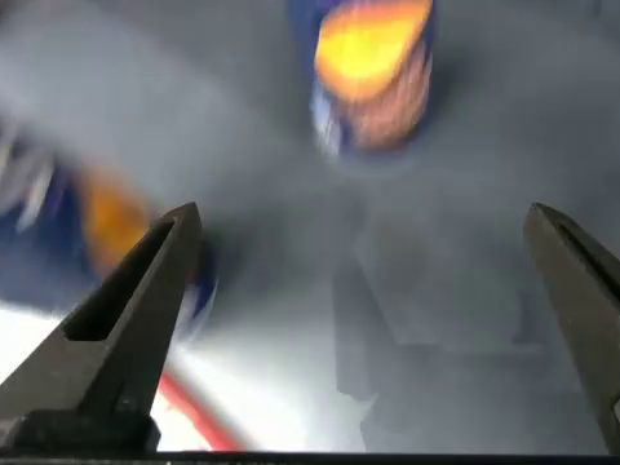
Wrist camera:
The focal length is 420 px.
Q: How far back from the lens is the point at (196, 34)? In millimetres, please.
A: 307 mm.
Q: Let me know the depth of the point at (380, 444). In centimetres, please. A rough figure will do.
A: 18 cm.
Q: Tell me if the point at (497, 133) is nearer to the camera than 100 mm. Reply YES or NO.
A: NO.
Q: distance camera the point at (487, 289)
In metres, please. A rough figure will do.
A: 0.20 m.
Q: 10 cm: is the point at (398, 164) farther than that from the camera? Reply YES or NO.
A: YES.
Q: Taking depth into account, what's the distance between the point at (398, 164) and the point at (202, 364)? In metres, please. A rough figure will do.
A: 0.14 m.
